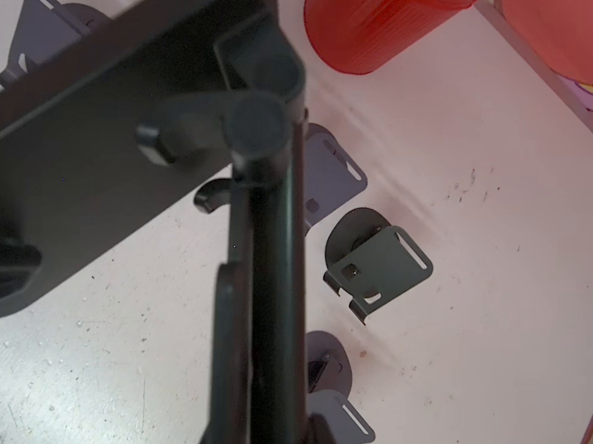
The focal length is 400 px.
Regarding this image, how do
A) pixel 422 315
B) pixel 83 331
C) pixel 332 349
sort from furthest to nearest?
pixel 422 315 → pixel 332 349 → pixel 83 331

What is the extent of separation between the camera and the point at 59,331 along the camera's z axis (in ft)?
1.083

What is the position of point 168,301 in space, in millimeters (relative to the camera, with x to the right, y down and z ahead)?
(-118, 67, 360)

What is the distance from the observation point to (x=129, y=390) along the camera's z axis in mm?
349

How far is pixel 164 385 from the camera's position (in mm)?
359

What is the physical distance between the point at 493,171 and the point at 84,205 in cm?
47.1

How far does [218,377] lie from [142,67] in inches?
2.70

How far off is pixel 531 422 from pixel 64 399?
508 mm

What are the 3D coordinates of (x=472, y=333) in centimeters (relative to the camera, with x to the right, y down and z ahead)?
(19.7, 11.7, 47.1)

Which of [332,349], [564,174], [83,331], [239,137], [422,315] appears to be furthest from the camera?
[564,174]

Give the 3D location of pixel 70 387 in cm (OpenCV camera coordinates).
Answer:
(-19.3, 13.1, 33.3)

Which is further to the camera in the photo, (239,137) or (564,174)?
(564,174)

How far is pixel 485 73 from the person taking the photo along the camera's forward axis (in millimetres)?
482

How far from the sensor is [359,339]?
1.393 ft

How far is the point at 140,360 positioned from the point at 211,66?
0.314m

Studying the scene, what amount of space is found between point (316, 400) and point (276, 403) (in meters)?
0.278

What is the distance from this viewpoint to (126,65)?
0.090 metres

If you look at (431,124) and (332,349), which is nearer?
(332,349)

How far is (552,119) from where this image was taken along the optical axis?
51.5 centimetres

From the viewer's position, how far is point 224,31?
0.324ft

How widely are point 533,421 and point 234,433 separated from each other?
21.78 inches

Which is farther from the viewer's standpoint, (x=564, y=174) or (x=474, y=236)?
(x=564, y=174)

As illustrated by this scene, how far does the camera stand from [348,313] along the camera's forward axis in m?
0.420
